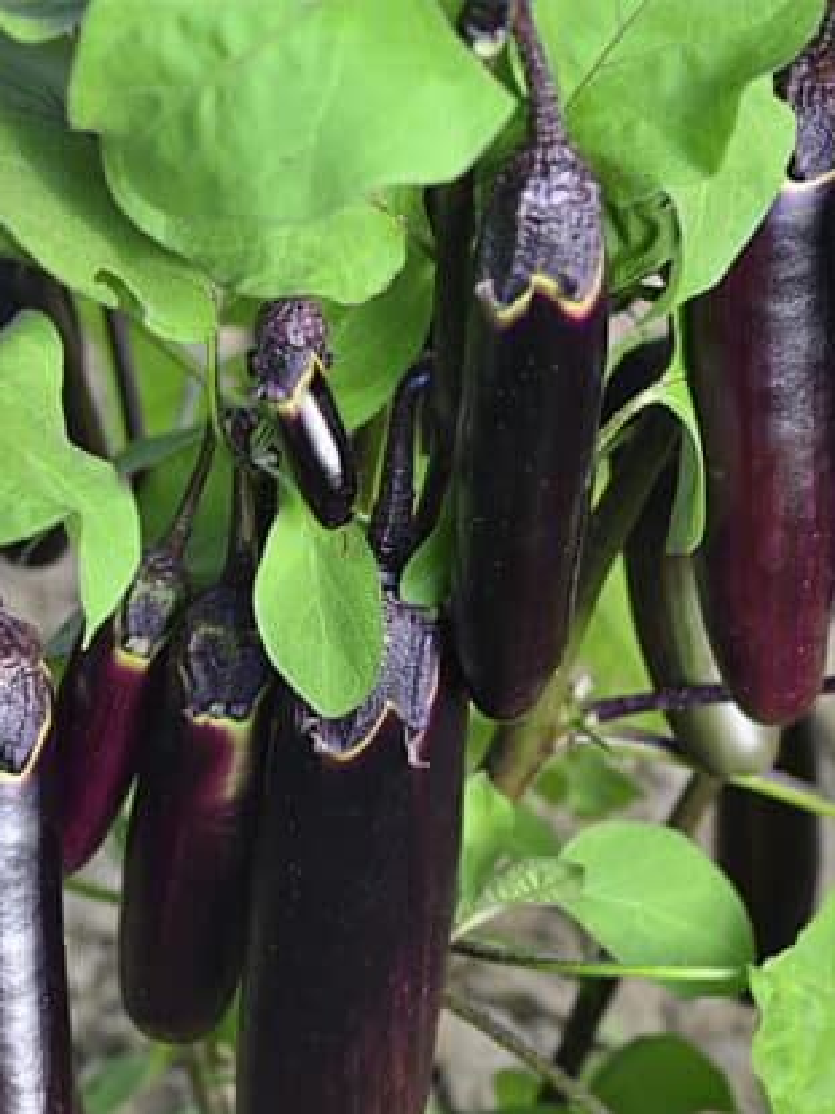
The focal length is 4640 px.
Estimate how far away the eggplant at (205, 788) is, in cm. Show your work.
Edges: (234, 464), (183, 1044)
Actual span ≈ 12.4 cm
Span in the image = √((234 - 183)² + (1044 - 464)²) = 582 px
Depth = focal length · actual span / span in the image = 4640 · 12.4 / 582 = 98.9 cm
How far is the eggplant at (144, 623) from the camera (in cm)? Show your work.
Edges: (206, 426), (73, 874)
Actual span ≈ 10.0 cm
Span in the image = √((206 - 73)² + (874 - 426)²) = 467 px
Depth = focal length · actual span / span in the image = 4640 · 10.0 / 467 = 99.4 cm
